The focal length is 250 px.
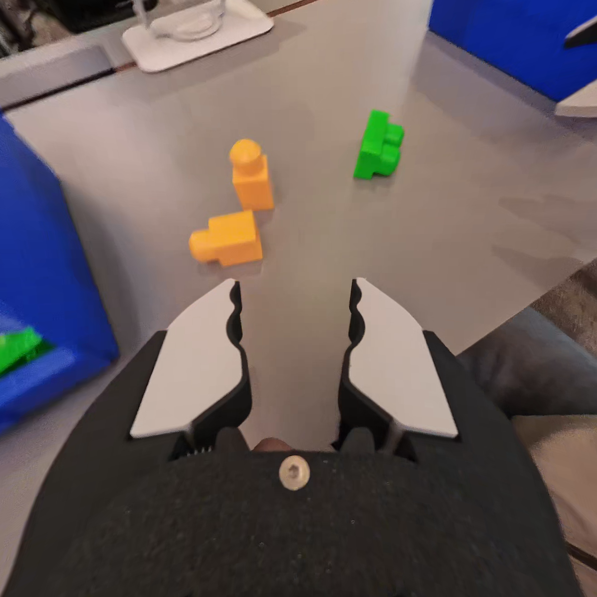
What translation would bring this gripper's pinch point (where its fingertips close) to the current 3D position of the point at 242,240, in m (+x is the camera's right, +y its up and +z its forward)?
(-0.045, 0.038, 0.061)

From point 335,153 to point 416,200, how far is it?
106mm

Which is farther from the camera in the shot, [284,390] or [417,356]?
[284,390]

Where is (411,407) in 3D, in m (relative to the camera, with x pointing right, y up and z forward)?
(0.030, -0.028, 0.065)

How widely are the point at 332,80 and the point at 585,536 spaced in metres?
0.53

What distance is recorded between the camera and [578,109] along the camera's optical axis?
0.499 ft

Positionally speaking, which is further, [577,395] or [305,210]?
[577,395]

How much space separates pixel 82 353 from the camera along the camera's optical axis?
152 millimetres

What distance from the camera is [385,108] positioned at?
0.31 meters

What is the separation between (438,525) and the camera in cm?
4.2

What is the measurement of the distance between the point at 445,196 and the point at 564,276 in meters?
0.12

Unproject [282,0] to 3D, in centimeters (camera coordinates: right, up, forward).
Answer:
(-2.9, 53.9, 45.2)

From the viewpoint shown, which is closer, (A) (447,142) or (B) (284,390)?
(B) (284,390)

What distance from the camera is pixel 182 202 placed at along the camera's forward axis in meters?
0.27

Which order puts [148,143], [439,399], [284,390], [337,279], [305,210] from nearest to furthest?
[439,399]
[284,390]
[337,279]
[305,210]
[148,143]

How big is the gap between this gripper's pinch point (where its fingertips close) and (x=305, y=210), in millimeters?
137

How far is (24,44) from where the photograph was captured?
1.54 meters

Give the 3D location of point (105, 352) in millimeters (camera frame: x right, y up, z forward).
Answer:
(-141, -39, 182)

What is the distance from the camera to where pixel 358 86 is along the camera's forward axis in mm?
333

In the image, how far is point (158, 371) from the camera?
75 mm

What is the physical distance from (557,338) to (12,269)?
1.808ft

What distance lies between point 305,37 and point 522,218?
0.42 meters

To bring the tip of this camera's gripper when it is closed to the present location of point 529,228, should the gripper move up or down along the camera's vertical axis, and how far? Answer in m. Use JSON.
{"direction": "up", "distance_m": 0.054}

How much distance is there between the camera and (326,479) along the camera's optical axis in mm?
48

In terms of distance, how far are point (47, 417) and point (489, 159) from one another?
0.46m

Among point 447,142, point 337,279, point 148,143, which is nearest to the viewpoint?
point 337,279

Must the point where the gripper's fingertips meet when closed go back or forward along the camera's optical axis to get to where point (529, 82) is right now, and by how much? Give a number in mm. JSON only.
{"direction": "forward", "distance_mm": 164}
